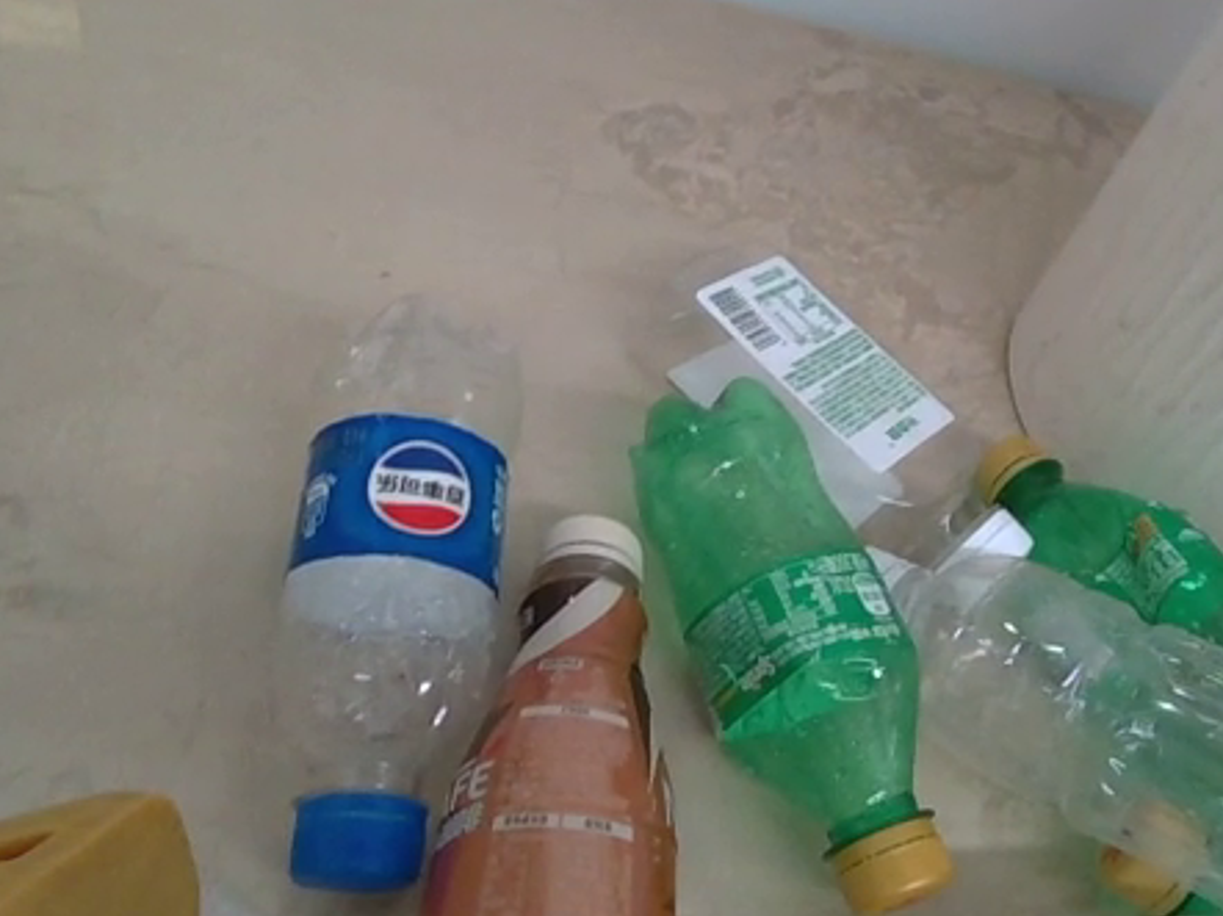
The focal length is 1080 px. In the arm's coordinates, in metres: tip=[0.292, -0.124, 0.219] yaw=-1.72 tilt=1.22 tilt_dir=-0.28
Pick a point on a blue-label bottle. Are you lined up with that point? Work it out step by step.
Blue-label bottle: pixel (397, 585)
Spot straight below the gripper: below the image
Error right in the image ≈ -0.029 m
Error up in the image ≈ 0.113 m
Image right, in the arm's axes = (cos(yaw), sin(yaw)) = (cos(-1.72), sin(-1.72)) = (-0.149, -0.989)
Image up, in the arm's axes = (-sin(yaw), cos(yaw)) = (0.989, -0.149)
Move = error right × image right + error up × image up = -0.029 × (-0.149, -0.989) + 0.113 × (0.989, -0.149) = (0.116, 0.012) m
Goal = tip + move = (0.292, -0.124) + (0.116, 0.012) = (0.408, -0.112) m
Length of the move = √(0.116² + 0.012²) = 0.117 m
Lined up (within 0.02 m)? 0.117 ≥ 0.02, so no
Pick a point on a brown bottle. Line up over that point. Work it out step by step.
Brown bottle: pixel (549, 862)
Spot straight below the gripper: below the image
Error right in the image ≈ 0.015 m
Error up in the image ≈ 0.050 m
Image right, in the arm's axes = (cos(yaw), sin(yaw)) = (cos(-1.72), sin(-1.72)) = (-0.149, -0.989)
Image up, in the arm's axes = (-sin(yaw), cos(yaw)) = (0.989, -0.149)
Move = error right × image right + error up × image up = 0.015 × (-0.149, -0.989) + 0.050 × (0.989, -0.149) = (0.047, -0.022) m
Goal = tip + move = (0.292, -0.124) + (0.047, -0.022) = (0.339, -0.146) m
Length of the move = √(0.047² + (-0.022)²) = 0.052 m
Lined up already (within 0.02 m)? 0.052 ≥ 0.02, so no
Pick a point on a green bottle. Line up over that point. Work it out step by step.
Green bottle: pixel (789, 626)
Spot straight below the gripper: below the image
Error right in the image ≈ 0.074 m
Error up in the image ≈ 0.121 m
Image right, in the arm's axes = (cos(yaw), sin(yaw)) = (cos(-1.72), sin(-1.72)) = (-0.149, -0.989)
Image up, in the arm's axes = (-sin(yaw), cos(yaw)) = (0.989, -0.149)
Move = error right × image right + error up × image up = 0.074 × (-0.149, -0.989) + 0.121 × (0.989, -0.149) = (0.109, -0.091) m
Goal = tip + move = (0.292, -0.124) + (0.109, -0.091) = (0.401, -0.215) m
Length of the move = √(0.109² + (-0.091)²) = 0.142 m
Lined up already (within 0.02 m)? 0.142 ≥ 0.02, so no
